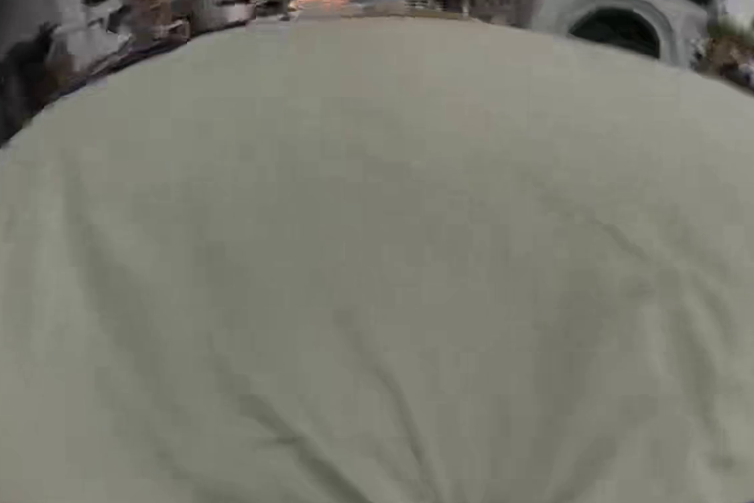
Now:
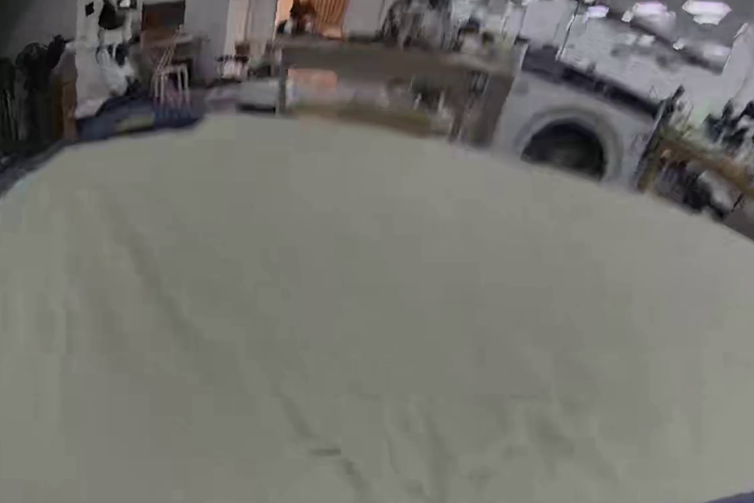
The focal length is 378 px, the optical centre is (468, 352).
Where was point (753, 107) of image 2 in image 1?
out of view
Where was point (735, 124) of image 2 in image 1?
out of view
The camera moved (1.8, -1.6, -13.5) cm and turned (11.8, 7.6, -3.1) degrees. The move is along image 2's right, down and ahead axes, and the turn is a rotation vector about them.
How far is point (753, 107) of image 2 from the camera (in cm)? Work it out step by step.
Same point in image 1: out of view, so can't triangulate
Estimated depth ≈ 281.8 cm
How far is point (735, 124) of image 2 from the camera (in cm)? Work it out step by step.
Same point in image 1: out of view, so can't triangulate
Estimated depth ≈ 302.8 cm
